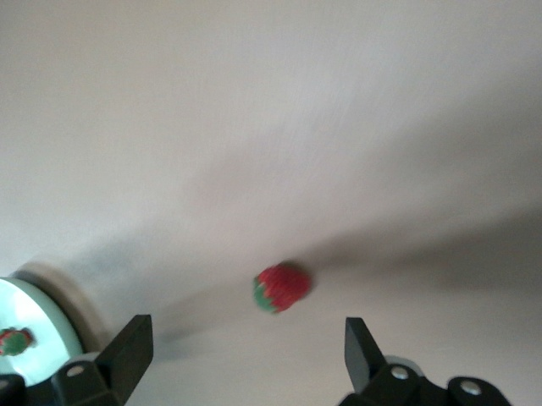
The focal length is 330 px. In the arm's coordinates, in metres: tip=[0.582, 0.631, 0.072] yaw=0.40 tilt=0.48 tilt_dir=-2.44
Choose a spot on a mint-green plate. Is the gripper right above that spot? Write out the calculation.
Mint-green plate: pixel (27, 308)
Spot straight below the gripper: (306, 263)
Gap right in the image ≈ -0.322 m
Gap up in the image ≈ -0.107 m
Image right, in the arm's axes = (cos(yaw), sin(yaw)) = (cos(0.40), sin(0.40)) = (0.921, 0.389)
Image up, in the arm's axes = (-sin(yaw), cos(yaw)) = (-0.389, 0.921)
Move = gap right · image right + gap up · image up = -0.322 · (0.921, 0.389) + (-0.107) · (-0.389, 0.921) = (-0.255, -0.224) m
Target = tip + move = (0.582, 0.631) + (-0.255, -0.224) = (0.327, 0.407) m
Length of the move = √((-0.255)² + (-0.224)²) = 0.339 m
Lined up (within 0.02 m)? 0.339 ≥ 0.02, so no
